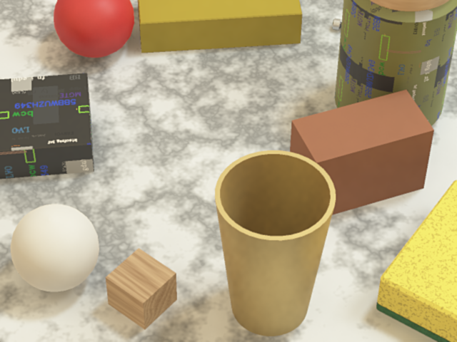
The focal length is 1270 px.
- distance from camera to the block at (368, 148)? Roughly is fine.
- The block at (368, 148) sits 33 inches from the camera.
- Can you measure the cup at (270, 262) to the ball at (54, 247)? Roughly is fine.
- The vector from the cup at (270, 262) to the ball at (54, 247) has a length of 6 inches.
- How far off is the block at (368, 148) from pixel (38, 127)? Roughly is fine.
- Pixel (38, 127) and the block at (368, 148) sit about 9 inches from each other.
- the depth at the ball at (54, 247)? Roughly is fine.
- The distance from the camera to the ball at (54, 247) is 31 inches.
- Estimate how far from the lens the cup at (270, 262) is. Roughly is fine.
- The image puts the cup at (270, 262) at a depth of 29 inches.
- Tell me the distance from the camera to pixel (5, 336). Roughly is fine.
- From the lens, pixel (5, 336) is about 32 inches away.
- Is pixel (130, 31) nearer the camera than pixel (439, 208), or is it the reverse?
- For pixel (130, 31) versus pixel (439, 208), closer to the camera is pixel (439, 208).
